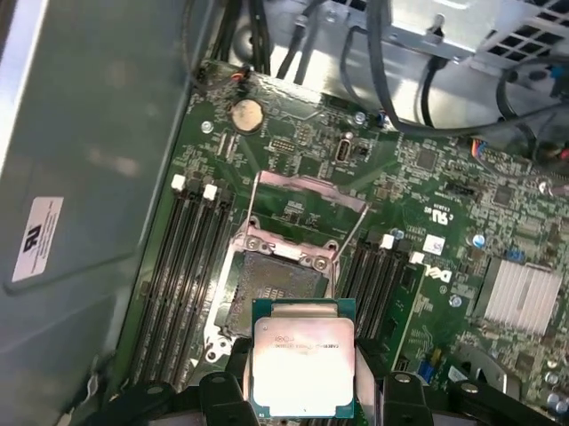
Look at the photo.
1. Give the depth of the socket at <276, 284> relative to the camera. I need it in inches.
9.3 inches
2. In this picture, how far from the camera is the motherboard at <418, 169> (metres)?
0.239 metres
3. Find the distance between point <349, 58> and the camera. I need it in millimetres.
248 millimetres
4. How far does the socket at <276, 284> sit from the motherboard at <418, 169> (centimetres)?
12.3 centimetres
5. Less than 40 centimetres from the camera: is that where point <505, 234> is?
Yes
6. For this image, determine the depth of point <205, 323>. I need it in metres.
0.238 metres
